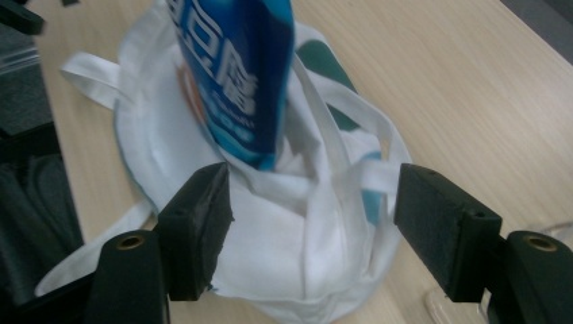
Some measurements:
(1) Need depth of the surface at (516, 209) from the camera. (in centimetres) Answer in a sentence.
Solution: The picture puts the surface at (516, 209) at a depth of 29.4 centimeters.
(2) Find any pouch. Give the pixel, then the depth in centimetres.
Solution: (237, 74), 17.0 centimeters
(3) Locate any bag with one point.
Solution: (270, 249)
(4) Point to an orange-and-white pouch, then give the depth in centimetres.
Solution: I don't see any orange-and-white pouch in this image.
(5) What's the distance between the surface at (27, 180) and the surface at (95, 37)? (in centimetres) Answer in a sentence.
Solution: distance from the surface at (27, 180) to the surface at (95, 37) is roughly 19.3 centimeters
